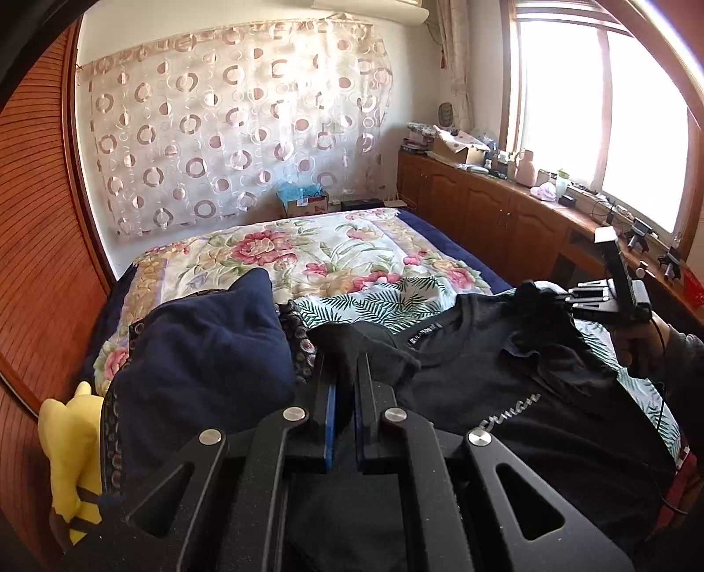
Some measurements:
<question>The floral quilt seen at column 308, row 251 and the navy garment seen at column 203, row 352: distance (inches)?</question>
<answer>35.2in</answer>
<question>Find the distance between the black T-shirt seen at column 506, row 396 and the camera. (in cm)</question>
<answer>24.6cm</answer>
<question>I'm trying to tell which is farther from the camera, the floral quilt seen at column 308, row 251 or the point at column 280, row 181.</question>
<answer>the point at column 280, row 181</answer>
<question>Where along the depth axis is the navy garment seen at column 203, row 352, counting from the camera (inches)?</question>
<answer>7.7in</answer>
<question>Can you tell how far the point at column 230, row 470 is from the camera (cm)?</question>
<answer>6.2cm</answer>
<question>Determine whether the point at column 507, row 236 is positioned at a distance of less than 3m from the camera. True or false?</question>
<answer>true</answer>
